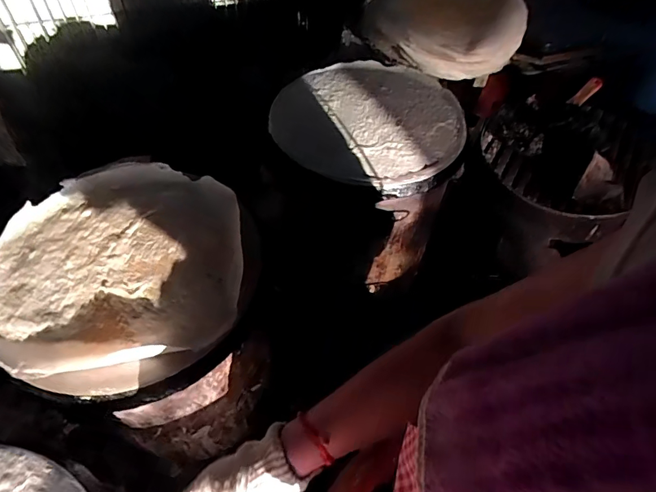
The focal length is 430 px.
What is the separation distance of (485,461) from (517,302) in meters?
0.16

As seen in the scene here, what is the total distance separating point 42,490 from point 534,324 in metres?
0.52

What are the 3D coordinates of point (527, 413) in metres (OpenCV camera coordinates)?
(0.098, 0.082, 0.212)

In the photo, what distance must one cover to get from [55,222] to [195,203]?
22.1 cm

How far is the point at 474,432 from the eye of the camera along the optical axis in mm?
237

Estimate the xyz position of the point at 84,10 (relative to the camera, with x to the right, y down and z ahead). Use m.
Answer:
(-0.929, -0.901, 1.645)

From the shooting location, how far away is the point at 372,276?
1.05 meters

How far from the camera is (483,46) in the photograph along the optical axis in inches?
46.89

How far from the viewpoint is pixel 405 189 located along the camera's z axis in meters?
0.81

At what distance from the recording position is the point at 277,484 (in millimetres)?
404

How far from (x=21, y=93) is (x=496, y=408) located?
2.16 m

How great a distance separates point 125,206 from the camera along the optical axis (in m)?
0.71

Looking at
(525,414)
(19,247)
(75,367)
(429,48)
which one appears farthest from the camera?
(429,48)

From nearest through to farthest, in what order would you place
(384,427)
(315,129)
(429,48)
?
(384,427)
(315,129)
(429,48)

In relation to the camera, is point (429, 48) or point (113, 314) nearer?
point (113, 314)

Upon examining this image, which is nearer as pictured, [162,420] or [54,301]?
[54,301]

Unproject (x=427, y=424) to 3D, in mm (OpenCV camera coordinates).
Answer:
(62, 112, 271)

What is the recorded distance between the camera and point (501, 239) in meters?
1.14

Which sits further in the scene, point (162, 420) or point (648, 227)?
point (162, 420)

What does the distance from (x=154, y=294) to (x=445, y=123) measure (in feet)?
2.26

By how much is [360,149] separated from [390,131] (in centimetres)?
9.2

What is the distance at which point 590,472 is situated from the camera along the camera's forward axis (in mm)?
183

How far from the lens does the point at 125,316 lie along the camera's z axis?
1.909 feet
